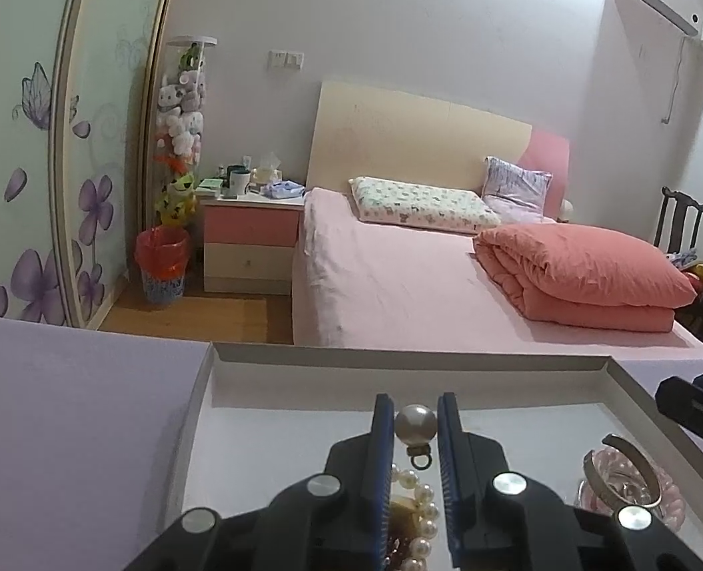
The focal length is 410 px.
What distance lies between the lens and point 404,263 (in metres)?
1.343

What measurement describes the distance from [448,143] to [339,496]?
2134 mm

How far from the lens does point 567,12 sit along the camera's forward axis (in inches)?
69.85

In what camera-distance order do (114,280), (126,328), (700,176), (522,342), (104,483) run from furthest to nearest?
1. (700,176)
2. (114,280)
3. (126,328)
4. (522,342)
5. (104,483)

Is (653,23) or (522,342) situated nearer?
(522,342)

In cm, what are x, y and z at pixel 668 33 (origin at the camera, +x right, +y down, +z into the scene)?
(211.3, -186.3, 181.8)

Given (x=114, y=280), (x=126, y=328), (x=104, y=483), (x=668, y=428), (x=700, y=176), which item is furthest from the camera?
(x=700, y=176)

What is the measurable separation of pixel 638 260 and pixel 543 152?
1.205m

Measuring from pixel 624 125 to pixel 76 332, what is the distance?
114.59 inches

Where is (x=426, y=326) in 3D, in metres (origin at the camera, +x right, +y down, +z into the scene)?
(0.187, 0.101, 1.004)

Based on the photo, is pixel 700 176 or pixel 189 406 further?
pixel 700 176

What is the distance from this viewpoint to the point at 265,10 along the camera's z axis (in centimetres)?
166.0

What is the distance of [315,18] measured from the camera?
67.54 inches

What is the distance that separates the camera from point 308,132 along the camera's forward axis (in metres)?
1.960

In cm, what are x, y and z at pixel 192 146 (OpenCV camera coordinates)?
(-75.9, -64.5, 173.7)

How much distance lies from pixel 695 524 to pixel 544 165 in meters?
2.286

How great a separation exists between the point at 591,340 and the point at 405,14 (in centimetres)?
176.0

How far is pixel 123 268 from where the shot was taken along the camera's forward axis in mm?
1801

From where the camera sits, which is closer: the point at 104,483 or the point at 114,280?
the point at 104,483

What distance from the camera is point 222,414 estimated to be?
0.240m

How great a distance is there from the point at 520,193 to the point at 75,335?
7.015 feet

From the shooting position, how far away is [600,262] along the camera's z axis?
1060 millimetres

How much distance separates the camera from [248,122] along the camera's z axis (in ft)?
6.217
